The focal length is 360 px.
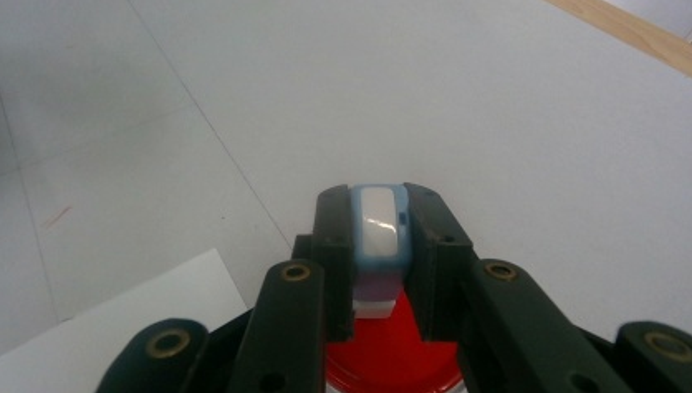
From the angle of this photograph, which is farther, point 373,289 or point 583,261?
point 583,261

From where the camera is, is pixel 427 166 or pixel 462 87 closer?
pixel 427 166

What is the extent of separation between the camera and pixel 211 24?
25.7cm

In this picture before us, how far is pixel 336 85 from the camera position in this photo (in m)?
0.23

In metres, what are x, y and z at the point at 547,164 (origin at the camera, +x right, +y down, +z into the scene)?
(0.111, -0.017, 0.198)

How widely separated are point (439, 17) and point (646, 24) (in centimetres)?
21.9

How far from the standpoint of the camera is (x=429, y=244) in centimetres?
7.3

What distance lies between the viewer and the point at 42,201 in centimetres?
16.8

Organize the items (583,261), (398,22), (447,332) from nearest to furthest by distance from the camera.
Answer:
(447,332), (583,261), (398,22)

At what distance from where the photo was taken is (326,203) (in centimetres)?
9.1

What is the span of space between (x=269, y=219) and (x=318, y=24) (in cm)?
16.9

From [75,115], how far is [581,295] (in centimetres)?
27.4

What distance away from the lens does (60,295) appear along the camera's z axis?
5.68 inches

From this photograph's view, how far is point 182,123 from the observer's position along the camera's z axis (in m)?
0.20

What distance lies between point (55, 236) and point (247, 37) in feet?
0.56

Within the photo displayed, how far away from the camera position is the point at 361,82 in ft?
0.75

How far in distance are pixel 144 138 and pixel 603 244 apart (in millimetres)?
240

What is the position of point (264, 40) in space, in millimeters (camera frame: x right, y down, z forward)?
(-57, -108, 249)

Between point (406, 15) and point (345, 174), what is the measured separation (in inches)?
6.46

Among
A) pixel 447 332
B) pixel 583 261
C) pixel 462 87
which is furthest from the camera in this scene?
pixel 462 87

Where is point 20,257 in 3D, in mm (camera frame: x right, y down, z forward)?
(-139, 26, 152)

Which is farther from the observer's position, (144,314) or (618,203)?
(618,203)

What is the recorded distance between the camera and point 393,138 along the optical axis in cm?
20.3
